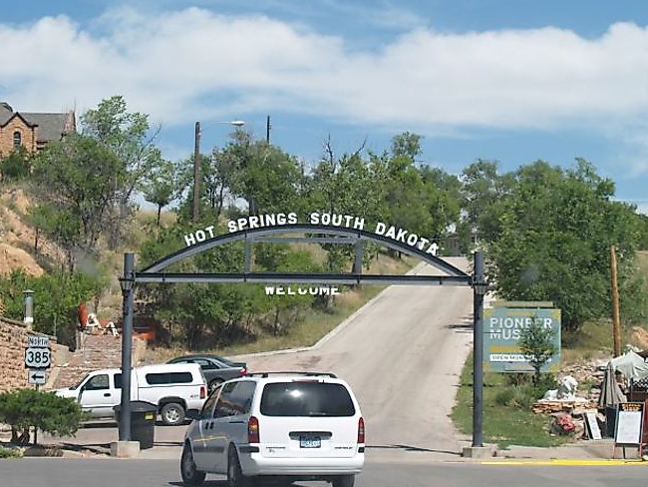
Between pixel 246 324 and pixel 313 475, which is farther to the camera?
pixel 246 324

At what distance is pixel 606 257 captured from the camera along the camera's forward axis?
63.4 meters

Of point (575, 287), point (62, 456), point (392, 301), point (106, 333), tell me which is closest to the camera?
point (62, 456)

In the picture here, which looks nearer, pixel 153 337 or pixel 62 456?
pixel 62 456

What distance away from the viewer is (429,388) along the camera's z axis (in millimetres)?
46684

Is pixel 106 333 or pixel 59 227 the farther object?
pixel 59 227

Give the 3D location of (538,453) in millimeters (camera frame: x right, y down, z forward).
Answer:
(5793, 5660, 30398)

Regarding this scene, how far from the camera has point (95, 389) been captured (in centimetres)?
3668

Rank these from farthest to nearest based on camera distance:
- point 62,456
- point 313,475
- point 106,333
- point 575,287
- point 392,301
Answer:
point 392,301 → point 575,287 → point 106,333 → point 62,456 → point 313,475

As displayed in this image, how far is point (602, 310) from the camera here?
6110cm

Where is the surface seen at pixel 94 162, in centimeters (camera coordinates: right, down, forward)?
(-1326, -469, 6486)

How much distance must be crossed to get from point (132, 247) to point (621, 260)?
30572mm

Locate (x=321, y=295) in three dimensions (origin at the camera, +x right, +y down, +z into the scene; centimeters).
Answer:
(-16, 333, 7153)

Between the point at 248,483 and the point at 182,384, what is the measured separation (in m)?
19.6

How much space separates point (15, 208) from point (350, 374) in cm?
2466

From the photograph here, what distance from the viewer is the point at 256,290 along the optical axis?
59510 mm

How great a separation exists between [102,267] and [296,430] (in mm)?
47749

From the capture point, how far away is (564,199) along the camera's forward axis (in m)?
65.6

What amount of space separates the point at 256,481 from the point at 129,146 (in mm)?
54057

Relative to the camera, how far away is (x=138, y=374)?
3718 centimetres

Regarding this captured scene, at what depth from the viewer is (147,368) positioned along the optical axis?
1480 inches

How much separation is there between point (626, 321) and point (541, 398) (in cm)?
2603

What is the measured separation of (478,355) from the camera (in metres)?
29.8
